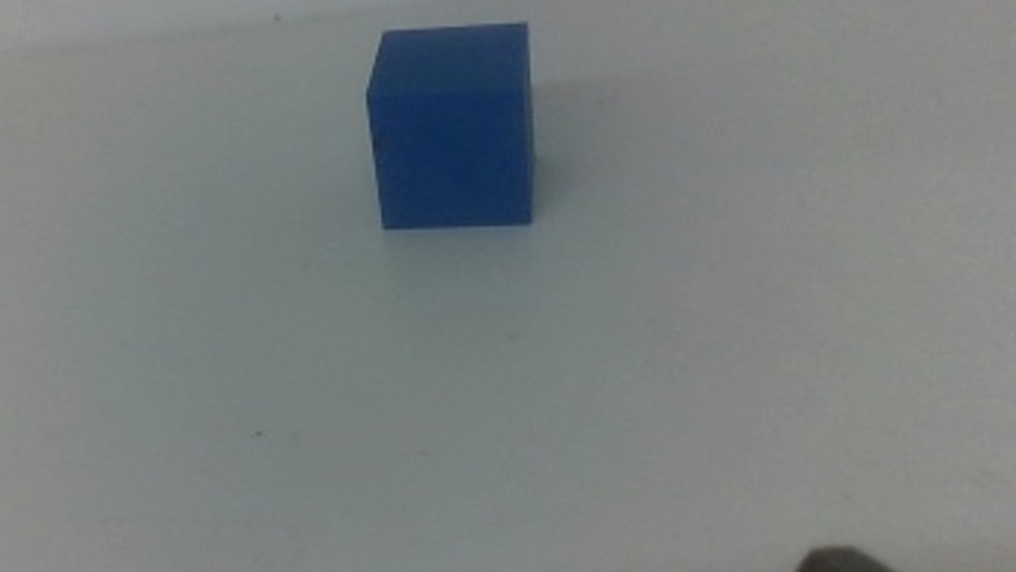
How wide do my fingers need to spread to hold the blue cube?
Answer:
4.9 centimeters
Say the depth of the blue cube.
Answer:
40.4 centimeters
